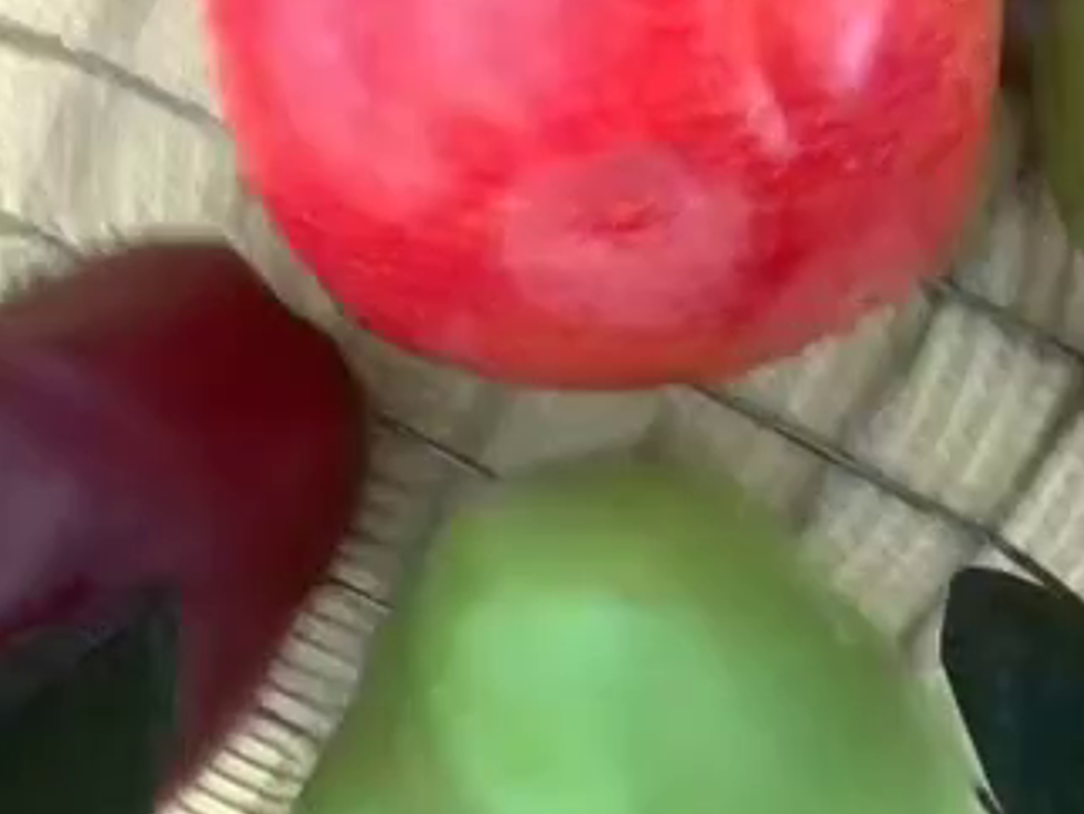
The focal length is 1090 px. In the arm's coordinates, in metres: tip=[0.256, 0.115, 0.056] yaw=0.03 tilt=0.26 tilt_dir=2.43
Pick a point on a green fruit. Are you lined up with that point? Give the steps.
Green fruit: pixel (641, 745)
Going straight down, the gripper lands at: (605, 486)
Offset right in the picture: about 0.008 m
Offset up in the picture: about -0.012 m
Picture right, in the arm's axes = (cos(yaw), sin(yaw)) = (cos(0.03), sin(0.03)) = (1.000, 0.030)
Picture up, in the arm's axes = (-sin(yaw), cos(yaw)) = (-0.030, 1.000)
Move = offset right * picture right + offset up * picture up = 0.008 * (1.000, 0.030) + (-0.012) * (-0.030, 1.000) = (0.008, -0.012) m
Target = tip + move = (0.256, 0.115) + (0.008, -0.012) = (0.264, 0.103) m
Distance to move = sqrt(0.008^2 + (-0.012)^2) = 0.014 m
Lined up (within 0.02 m)? 0.014 < 0.02, so yes
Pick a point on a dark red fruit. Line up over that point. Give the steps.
Dark red fruit: pixel (31, 496)
Going straight down, the gripper lands at: (605, 486)
Offset right in the picture: about -0.058 m
Offset up in the picture: about 0.011 m
Picture right, in the arm's axes = (cos(yaw), sin(yaw)) = (cos(0.03), sin(0.03)) = (1.000, 0.030)
Picture up, in the arm's axes = (-sin(yaw), cos(yaw)) = (-0.030, 1.000)
Move = offset right * picture right + offset up * picture up = -0.058 * (1.000, 0.030) + 0.011 * (-0.030, 1.000) = (-0.058, 0.009) m
Target = tip + move = (0.256, 0.115) + (-0.058, 0.009) = (0.198, 0.124) m
Distance to move = sqrt((-0.058)^2 + 0.009^2) = 0.059 m
Lined up before moving (within 0.02 m)? 0.059 >= 0.02, so no
